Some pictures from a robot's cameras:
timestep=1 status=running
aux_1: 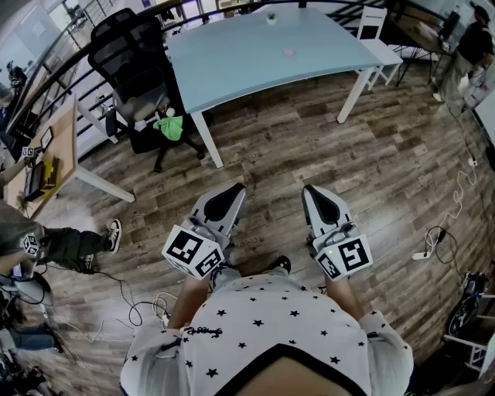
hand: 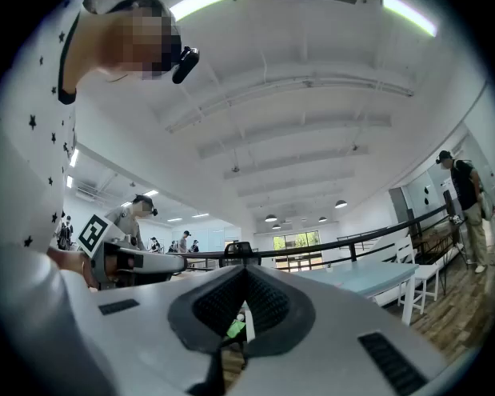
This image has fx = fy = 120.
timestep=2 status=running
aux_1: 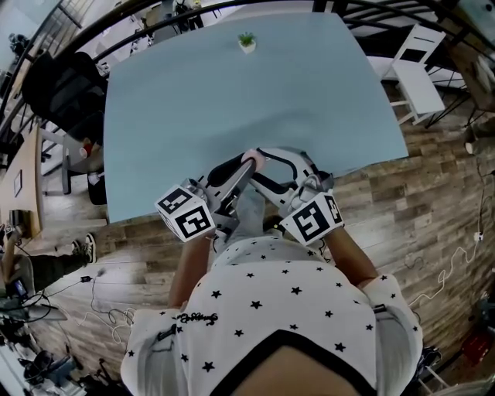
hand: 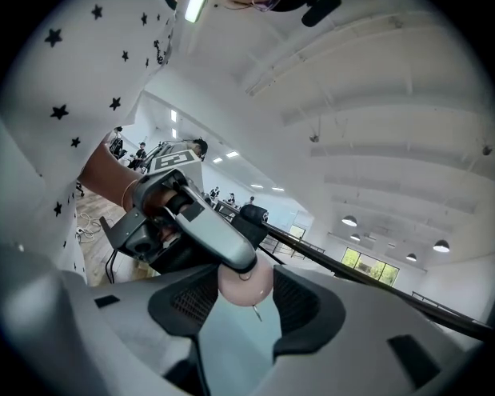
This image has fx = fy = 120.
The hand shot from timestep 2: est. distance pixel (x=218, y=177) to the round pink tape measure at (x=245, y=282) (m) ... 6.73
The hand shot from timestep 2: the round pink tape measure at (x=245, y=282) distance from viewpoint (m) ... 0.09
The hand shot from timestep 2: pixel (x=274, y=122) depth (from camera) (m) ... 2.90
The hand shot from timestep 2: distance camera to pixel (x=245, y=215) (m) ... 1.27
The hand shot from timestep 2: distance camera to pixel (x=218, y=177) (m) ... 6.52
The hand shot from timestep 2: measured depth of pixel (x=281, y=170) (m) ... 3.54
